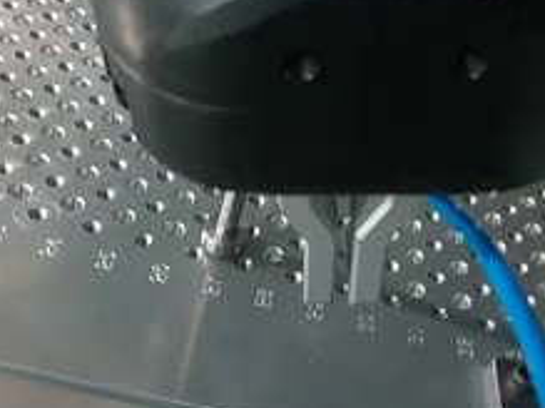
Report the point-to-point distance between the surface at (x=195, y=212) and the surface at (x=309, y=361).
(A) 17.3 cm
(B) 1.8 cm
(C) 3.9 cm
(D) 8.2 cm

(D) 8.2 cm

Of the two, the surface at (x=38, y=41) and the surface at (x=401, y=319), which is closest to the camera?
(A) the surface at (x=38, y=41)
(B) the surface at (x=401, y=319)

(B) the surface at (x=401, y=319)

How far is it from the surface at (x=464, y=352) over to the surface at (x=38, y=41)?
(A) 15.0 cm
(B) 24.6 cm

(B) 24.6 cm

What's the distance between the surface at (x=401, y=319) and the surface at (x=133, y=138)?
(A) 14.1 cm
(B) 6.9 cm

(A) 14.1 cm

